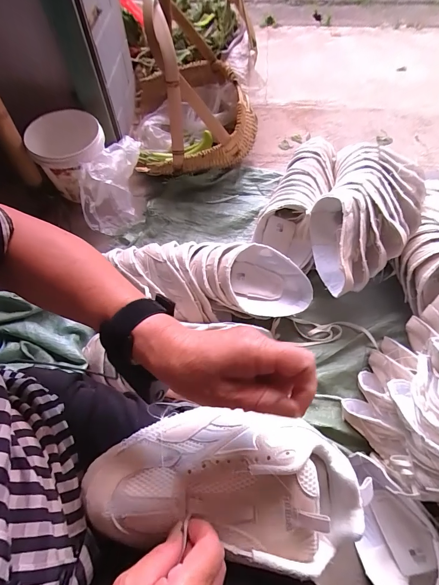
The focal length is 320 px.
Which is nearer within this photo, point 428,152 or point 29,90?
point 29,90

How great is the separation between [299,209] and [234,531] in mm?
704

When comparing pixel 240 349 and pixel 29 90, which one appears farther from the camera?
pixel 29 90

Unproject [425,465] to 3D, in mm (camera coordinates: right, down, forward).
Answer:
(316, 265, 488)

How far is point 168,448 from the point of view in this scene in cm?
31.0

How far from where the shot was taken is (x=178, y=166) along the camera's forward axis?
0.897 metres

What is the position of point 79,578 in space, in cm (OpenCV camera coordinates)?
(-12.0, 24.6, 27.3)

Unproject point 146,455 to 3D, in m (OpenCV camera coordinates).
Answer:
(-0.070, 0.157, 0.308)

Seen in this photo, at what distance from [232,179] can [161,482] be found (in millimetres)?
929

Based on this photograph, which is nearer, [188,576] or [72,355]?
[188,576]

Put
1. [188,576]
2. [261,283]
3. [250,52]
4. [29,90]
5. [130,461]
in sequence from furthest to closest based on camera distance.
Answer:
[250,52] → [29,90] → [261,283] → [130,461] → [188,576]

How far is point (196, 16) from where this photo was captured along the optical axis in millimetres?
1205

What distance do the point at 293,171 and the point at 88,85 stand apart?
593 millimetres

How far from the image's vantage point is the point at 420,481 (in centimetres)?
50.8

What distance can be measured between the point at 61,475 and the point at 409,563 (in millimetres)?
638

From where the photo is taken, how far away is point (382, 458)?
0.637m

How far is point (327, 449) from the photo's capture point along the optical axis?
0.980 ft

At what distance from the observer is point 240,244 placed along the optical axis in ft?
2.415

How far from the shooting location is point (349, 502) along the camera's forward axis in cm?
28.2

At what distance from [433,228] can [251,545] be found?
0.813 m

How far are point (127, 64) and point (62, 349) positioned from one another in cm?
88.2

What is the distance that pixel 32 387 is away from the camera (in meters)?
0.346

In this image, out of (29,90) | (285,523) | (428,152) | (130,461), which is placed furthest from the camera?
(428,152)
